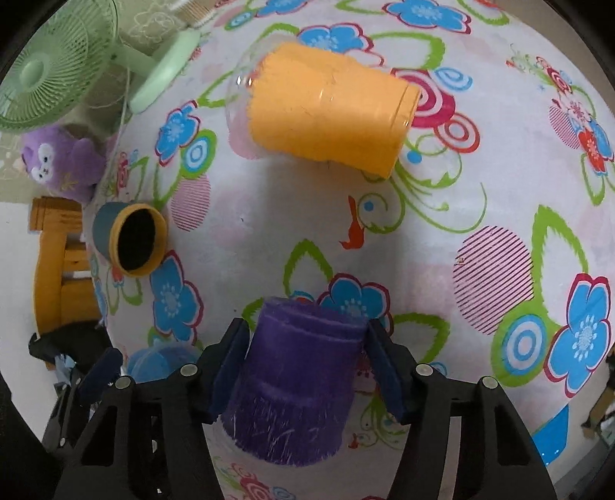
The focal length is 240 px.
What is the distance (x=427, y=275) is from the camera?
0.389 feet

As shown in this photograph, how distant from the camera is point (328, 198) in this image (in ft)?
0.46

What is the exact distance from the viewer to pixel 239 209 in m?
0.17

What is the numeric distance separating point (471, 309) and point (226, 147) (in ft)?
0.69

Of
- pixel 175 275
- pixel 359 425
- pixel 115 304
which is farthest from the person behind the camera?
pixel 115 304

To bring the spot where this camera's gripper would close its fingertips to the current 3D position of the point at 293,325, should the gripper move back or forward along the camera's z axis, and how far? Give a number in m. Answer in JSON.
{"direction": "back", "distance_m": 0.037}

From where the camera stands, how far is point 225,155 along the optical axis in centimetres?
17.1

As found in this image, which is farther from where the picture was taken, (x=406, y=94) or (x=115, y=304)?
(x=115, y=304)

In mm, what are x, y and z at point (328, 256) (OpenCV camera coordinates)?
(13, -4, 140)

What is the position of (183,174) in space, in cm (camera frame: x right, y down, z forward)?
(-11.5, -8.4, 19.1)

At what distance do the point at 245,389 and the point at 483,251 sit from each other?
0.14 m

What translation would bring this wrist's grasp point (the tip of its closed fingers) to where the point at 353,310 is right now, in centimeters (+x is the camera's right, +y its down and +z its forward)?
(2.7, -0.9, 0.5)

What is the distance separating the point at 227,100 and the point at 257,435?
248 millimetres

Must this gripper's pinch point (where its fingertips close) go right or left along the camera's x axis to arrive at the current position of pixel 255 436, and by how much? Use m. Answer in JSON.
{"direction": "left", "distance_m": 0.022}

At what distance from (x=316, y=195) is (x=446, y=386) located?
4.84 inches

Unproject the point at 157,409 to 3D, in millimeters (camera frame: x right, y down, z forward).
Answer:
(-52, 51, 59)

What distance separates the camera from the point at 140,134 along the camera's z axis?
0.24 m

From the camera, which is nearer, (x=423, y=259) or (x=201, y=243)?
(x=423, y=259)

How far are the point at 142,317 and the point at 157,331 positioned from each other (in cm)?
3.4

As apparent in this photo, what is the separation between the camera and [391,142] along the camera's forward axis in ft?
0.28

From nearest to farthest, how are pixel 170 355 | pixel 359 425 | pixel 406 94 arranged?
pixel 406 94, pixel 359 425, pixel 170 355

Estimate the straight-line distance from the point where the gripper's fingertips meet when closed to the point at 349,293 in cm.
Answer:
3.2

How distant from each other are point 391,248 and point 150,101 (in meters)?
0.38

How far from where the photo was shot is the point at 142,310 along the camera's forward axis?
22.2cm

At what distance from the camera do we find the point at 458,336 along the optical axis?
11.0cm

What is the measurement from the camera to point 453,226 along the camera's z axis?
112mm

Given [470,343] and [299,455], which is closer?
[299,455]
